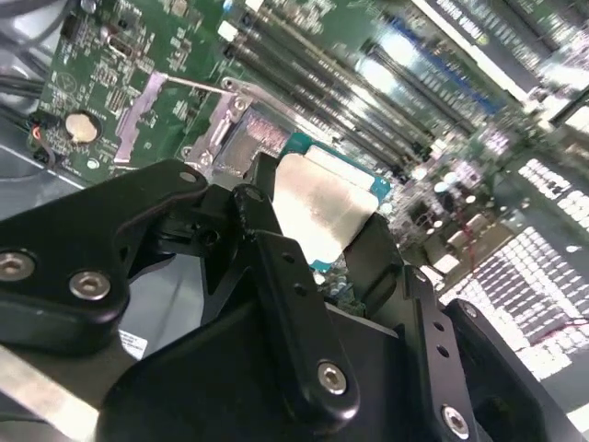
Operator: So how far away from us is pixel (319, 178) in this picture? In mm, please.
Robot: 137 mm
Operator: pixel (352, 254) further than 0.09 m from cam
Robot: yes
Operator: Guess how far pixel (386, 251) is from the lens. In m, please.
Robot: 0.130 m
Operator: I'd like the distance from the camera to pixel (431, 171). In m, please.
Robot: 0.261 m
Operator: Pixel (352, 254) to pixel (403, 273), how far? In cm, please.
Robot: 3.4 cm
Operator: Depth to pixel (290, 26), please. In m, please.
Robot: 0.211 m
